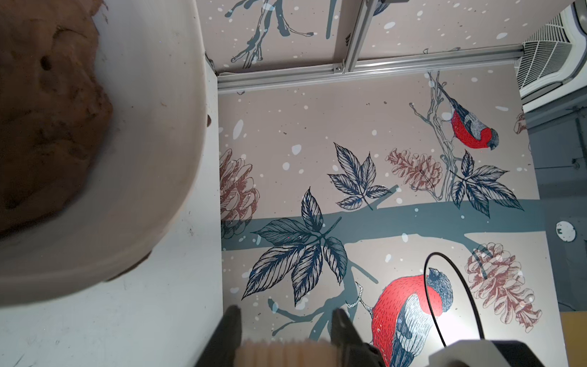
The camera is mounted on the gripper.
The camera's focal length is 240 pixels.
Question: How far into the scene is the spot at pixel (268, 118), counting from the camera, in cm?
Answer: Approx. 80.0 cm

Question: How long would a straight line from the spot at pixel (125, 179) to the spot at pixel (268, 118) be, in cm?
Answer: Approx. 68.2 cm

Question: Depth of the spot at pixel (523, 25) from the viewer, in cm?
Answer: Approx. 68.0 cm

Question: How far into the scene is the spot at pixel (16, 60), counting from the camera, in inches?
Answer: Approx. 4.3 in

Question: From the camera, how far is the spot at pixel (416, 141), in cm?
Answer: Approx. 76.5 cm

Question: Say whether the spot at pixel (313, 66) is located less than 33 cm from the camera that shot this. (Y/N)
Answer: N

